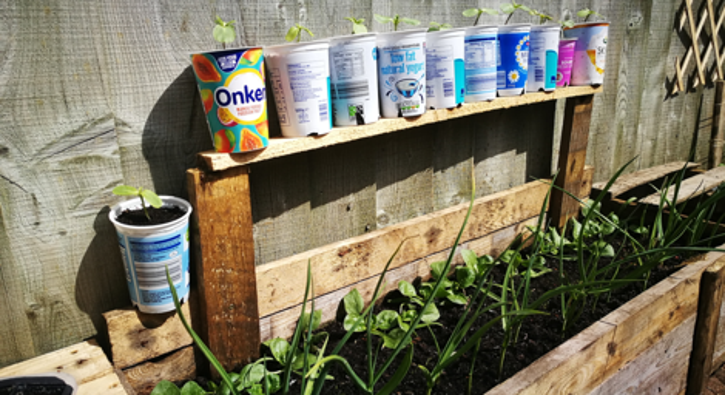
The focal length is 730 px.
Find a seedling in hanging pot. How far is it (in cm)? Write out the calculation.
Position in the image: (151, 246)
Opposite edges: (144, 189), (162, 312)
Size in the image = sqrt((162 - 144)**2 + (312 - 189)**2) = 124 px
True size ~ 16.0 cm
Distance from the camera = focal length * true size / size in the image = 730 * 16.0 / 124 = 94.2 cm
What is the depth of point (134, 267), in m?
0.938
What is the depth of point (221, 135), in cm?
94.0
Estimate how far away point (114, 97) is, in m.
0.934
